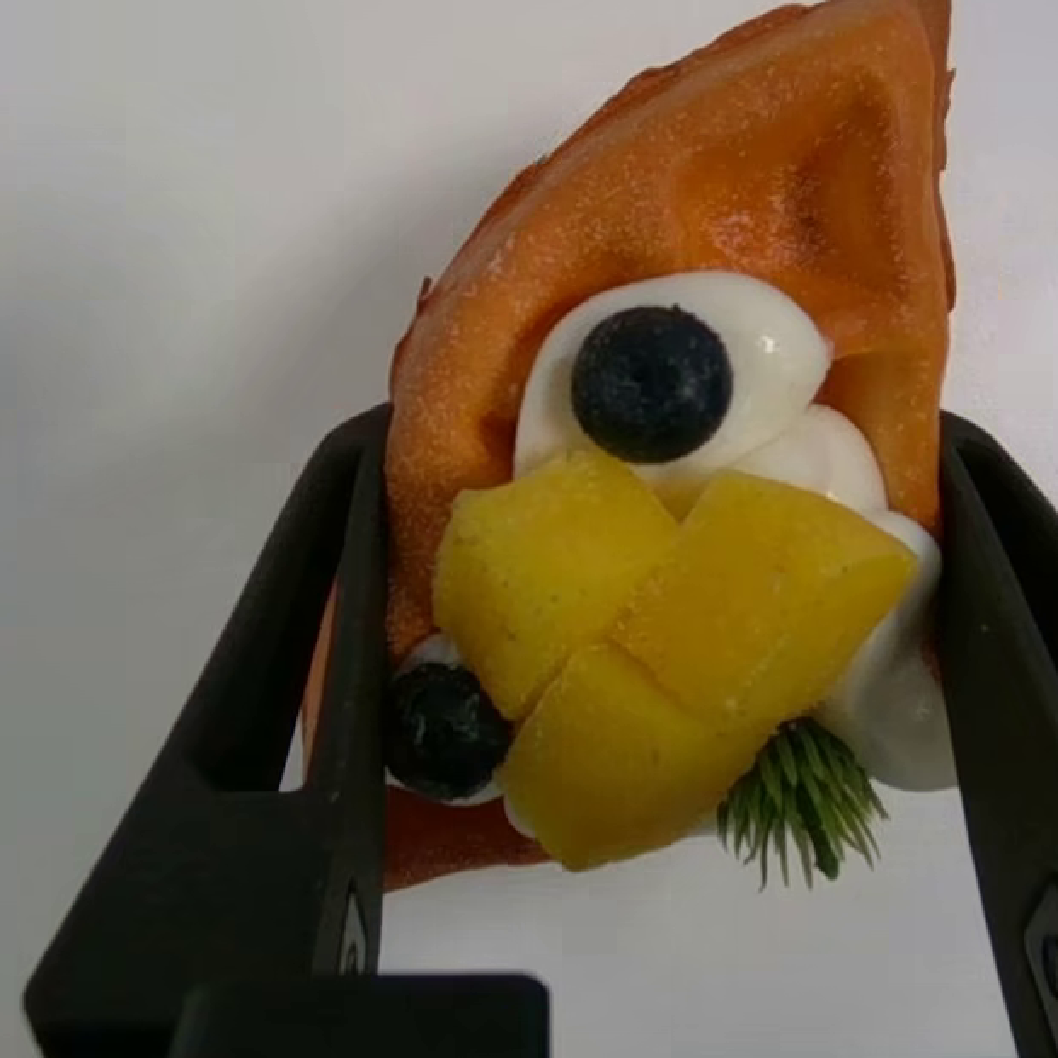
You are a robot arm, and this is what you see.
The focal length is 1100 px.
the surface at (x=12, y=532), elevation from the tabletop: 0.000 m.
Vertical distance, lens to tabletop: 0.183 m.
